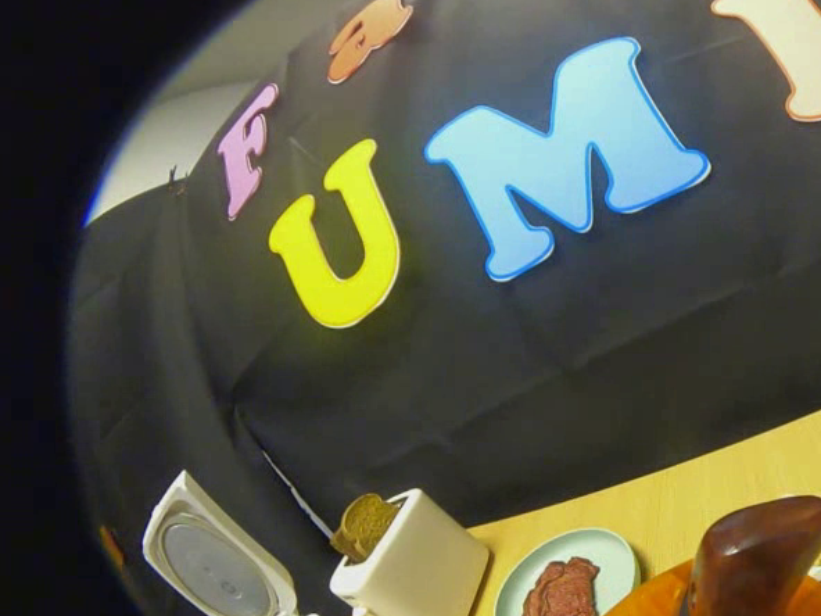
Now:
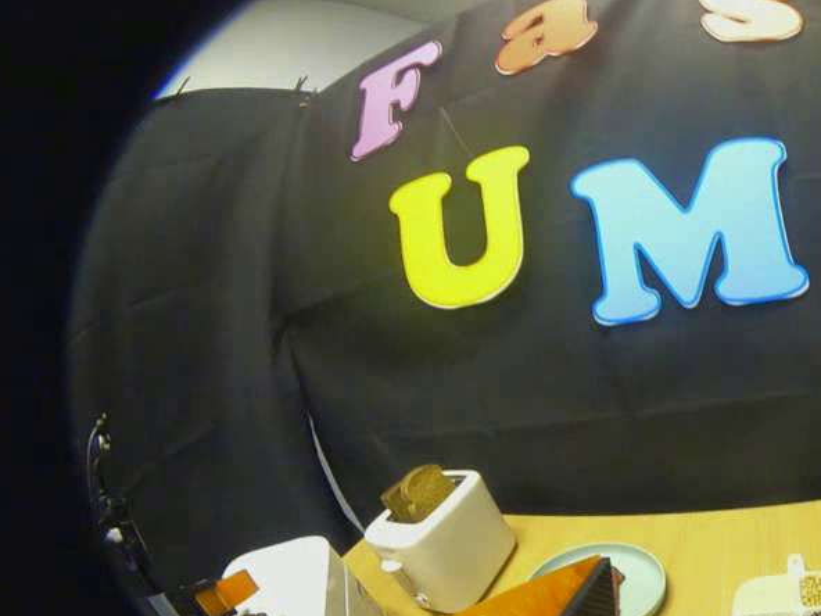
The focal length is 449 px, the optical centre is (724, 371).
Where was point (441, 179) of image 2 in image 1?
[305, 201]
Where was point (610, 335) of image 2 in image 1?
[514, 290]
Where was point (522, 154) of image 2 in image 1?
[369, 146]
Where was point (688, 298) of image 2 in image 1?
[581, 222]
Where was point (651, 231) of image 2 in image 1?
[518, 167]
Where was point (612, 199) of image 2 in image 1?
[468, 151]
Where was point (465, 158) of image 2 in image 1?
[321, 173]
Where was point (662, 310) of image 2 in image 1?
[557, 244]
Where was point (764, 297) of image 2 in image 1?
[664, 194]
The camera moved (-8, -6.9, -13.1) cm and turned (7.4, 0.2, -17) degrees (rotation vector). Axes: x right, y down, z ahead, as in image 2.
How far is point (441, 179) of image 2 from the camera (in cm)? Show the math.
Match in image 1: (305, 201)
Lens distortion: too large to triangulate
Depth by eye ≈ 66.4 cm
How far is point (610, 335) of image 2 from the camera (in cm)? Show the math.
Match in image 1: (514, 290)
Lens distortion: too large to triangulate
Depth by eye ≈ 74.1 cm
